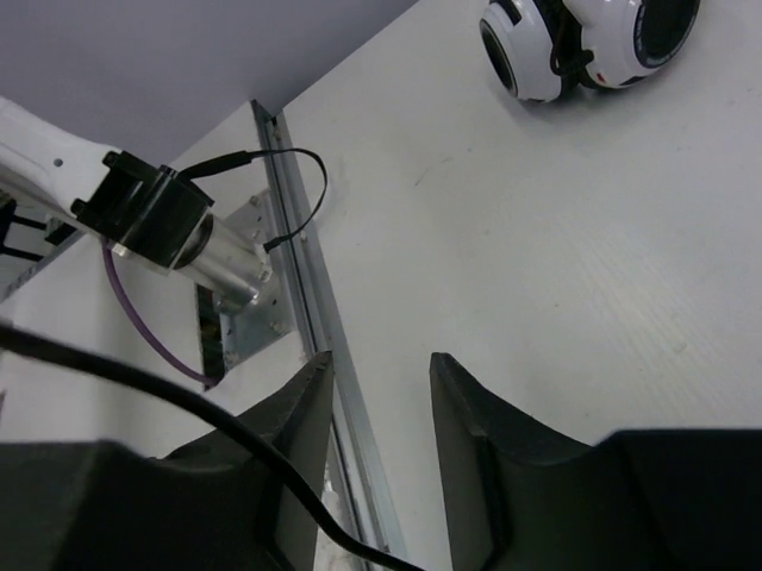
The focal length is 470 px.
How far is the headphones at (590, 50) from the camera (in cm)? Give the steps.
True span ≈ 13.6 cm
Edges: (487, 50), (679, 50)
Apparent span = 679 − 487 = 192 px
Depth = focal length × true span ÷ apparent span = 470 × 13.6 ÷ 192 = 33.3 cm
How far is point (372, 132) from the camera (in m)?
0.502
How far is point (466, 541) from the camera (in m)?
0.089
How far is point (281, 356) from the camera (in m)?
0.422
